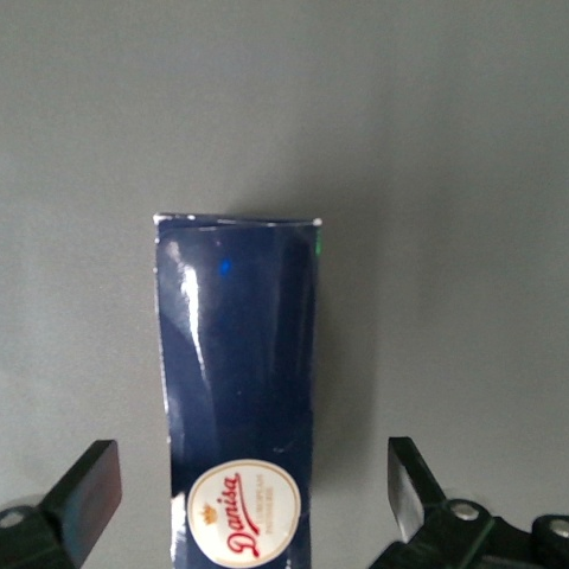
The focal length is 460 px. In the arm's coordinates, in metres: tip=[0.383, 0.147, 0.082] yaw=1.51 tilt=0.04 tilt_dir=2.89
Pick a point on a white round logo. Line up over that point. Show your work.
White round logo: at (244, 503)
Going straight down, the gripper lands at: (249, 438)
Gap right in the image ≈ 0.000 m
Gap up in the image ≈ -0.003 m
Image right, in the arm's axes = (cos(yaw), sin(yaw)) = (cos(1.51), sin(1.51)) = (0.061, 0.998)
Image up, in the arm's axes = (-sin(yaw), cos(yaw)) = (-0.998, 0.061)
Move = gap right · image right + gap up · image up = 0.000 · (0.061, 0.998) + (-0.003) · (-0.998, 0.061) = (0.003, 0.000) m
New position = tip + move = (0.383, 0.147) + (0.003, 0.000) = (0.386, 0.147) m
Distance to move = √(0.003² + 0.000²) = 0.003 m
Lined up before moving (within 0.02 m)? 0.003 < 0.02, so yes
